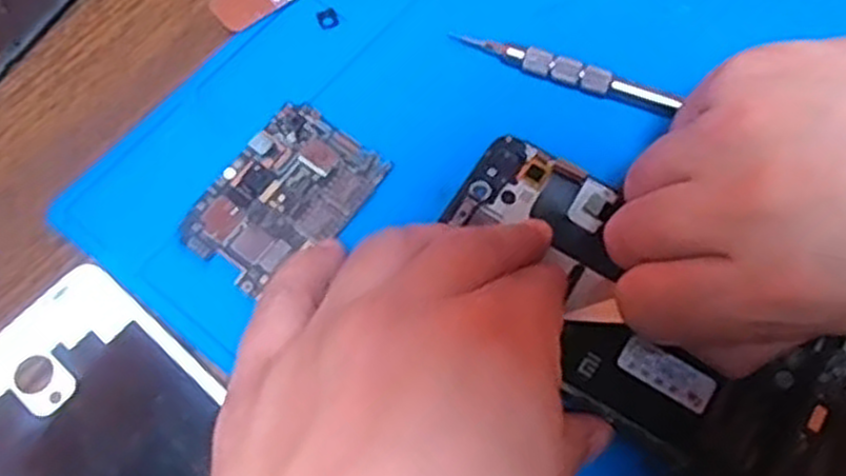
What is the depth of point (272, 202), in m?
0.287
